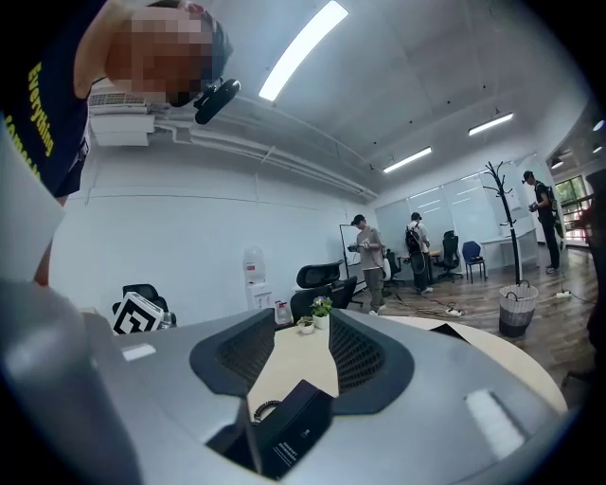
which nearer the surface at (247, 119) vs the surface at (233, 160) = surface at (247, 119)
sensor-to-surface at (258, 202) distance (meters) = 2.3
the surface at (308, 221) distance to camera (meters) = 2.9
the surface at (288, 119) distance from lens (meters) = 2.2
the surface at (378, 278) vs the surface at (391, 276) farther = surface at (391, 276)
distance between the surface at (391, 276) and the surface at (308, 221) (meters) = 2.7
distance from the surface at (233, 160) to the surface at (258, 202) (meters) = 0.9
